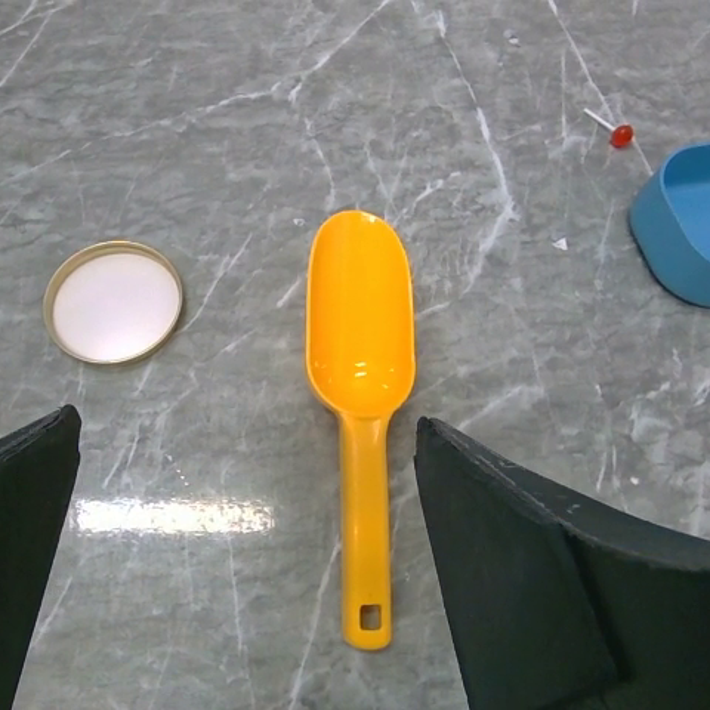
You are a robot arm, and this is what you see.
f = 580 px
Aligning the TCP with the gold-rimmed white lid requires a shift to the left.
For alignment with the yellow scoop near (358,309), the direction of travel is right.
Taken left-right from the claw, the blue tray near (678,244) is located twenty-five centimetres right.
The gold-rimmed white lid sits thirty-seven centimetres from the camera.
